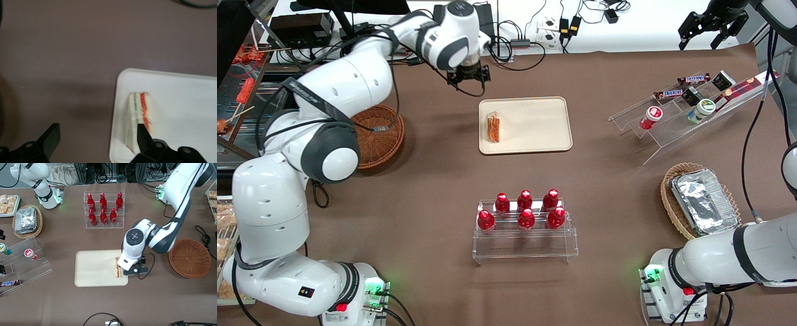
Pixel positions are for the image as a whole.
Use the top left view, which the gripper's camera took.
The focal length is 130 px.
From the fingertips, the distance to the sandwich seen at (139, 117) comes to 16.8 cm.
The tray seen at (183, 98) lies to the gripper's right.
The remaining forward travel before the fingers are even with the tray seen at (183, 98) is 18.0 cm.
